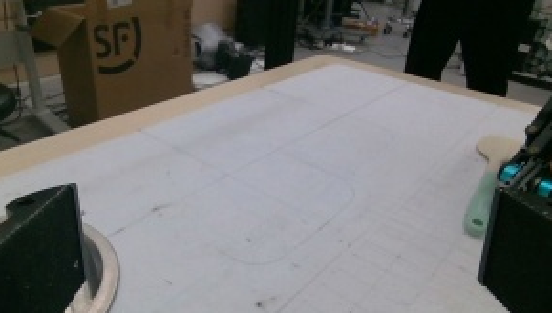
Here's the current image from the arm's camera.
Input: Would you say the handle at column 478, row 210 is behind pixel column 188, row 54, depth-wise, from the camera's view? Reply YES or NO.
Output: NO
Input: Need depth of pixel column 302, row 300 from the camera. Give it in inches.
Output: 9.7 inches
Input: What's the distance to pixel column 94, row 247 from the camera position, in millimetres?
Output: 261 millimetres
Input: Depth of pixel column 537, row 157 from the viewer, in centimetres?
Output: 34.2 centimetres
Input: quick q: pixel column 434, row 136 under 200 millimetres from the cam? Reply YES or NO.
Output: NO
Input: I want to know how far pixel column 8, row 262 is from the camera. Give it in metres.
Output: 0.064 metres
